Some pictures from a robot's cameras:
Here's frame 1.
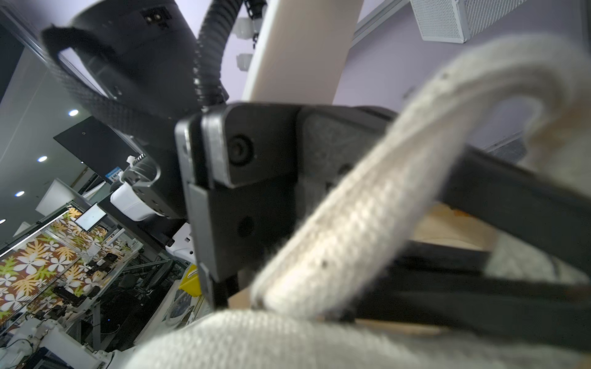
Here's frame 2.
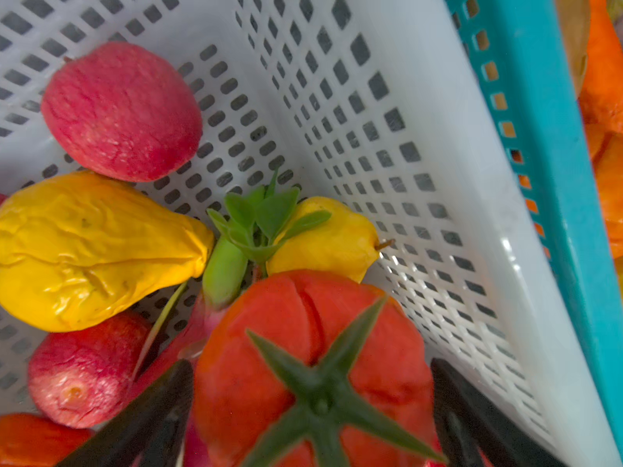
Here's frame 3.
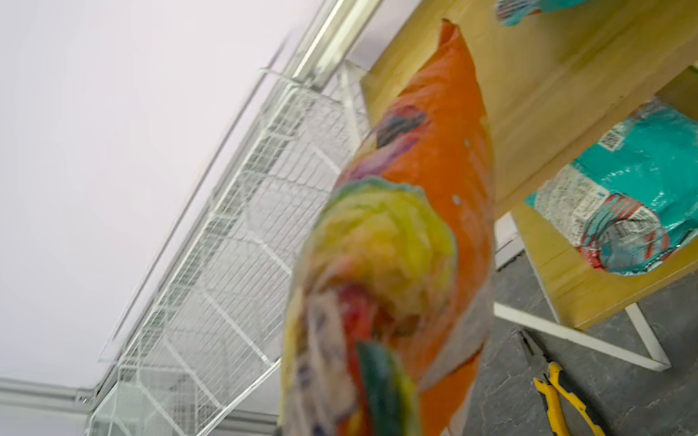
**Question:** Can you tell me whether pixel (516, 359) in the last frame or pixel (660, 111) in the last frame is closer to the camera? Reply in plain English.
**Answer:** Pixel (660, 111) in the last frame is nearer.

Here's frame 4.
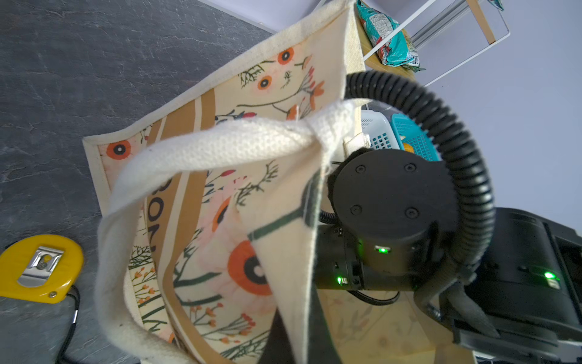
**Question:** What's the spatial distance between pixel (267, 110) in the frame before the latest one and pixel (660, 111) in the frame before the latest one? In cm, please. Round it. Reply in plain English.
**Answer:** roughly 31 centimeters

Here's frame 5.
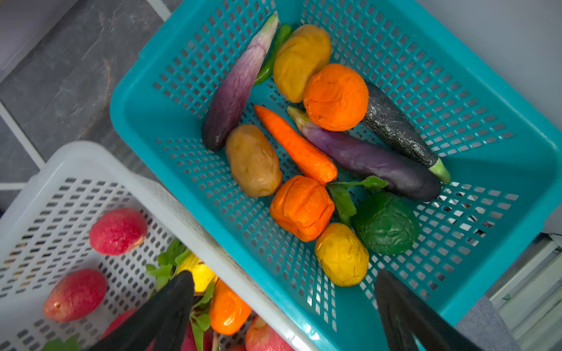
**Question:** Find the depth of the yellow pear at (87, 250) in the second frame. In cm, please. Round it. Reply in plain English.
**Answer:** Maybe 10 centimeters.

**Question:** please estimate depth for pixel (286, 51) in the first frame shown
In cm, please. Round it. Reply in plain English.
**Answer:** I'd estimate 7 centimeters.

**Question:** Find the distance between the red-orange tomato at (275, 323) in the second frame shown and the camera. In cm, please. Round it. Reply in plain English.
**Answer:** 7 centimeters from the camera.

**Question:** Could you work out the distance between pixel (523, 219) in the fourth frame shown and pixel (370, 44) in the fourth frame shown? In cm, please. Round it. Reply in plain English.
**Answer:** roughly 46 centimeters

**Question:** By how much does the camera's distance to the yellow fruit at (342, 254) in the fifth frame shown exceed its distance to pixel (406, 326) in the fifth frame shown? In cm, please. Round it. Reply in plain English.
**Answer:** Estimated 13 centimeters.

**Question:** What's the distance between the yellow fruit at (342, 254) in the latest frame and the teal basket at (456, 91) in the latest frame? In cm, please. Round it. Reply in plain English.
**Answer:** Roughly 19 centimeters.

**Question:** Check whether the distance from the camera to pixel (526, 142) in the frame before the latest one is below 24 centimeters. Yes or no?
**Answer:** no

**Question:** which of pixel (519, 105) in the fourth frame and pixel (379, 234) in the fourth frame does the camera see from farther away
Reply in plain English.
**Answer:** Farther: pixel (519, 105) in the fourth frame

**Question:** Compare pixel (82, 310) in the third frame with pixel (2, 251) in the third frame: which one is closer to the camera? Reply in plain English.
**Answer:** Pixel (2, 251) in the third frame is in front.

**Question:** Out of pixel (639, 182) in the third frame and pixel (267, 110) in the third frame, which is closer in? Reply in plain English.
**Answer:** Pixel (639, 182) in the third frame sits closer.

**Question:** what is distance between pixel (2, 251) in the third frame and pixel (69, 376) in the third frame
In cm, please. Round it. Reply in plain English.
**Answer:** Looks like 33 centimeters.

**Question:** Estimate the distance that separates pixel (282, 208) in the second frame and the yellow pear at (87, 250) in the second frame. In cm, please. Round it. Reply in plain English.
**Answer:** That's roughly 8 centimeters.

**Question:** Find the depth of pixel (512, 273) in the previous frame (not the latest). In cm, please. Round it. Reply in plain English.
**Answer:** That's 11 centimeters.

